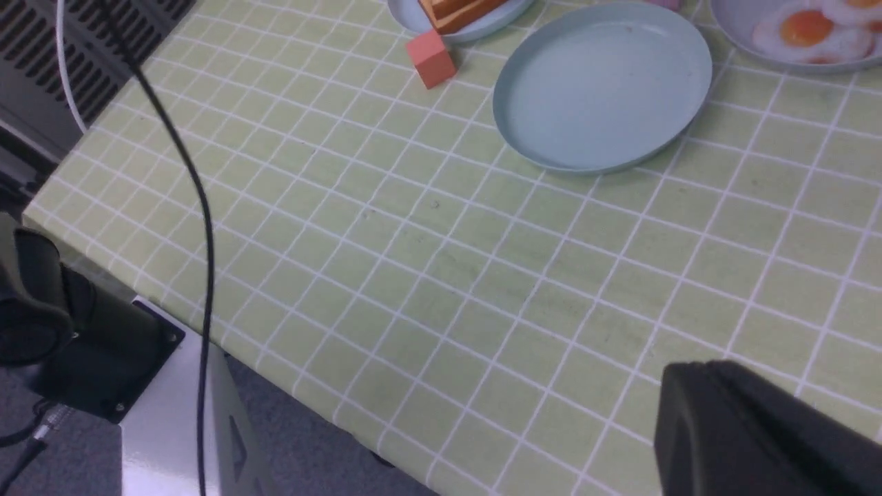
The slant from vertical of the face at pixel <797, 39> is 87°.
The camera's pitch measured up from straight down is 36°.
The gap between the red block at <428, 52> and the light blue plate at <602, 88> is 5.8 cm.
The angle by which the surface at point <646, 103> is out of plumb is 89°.
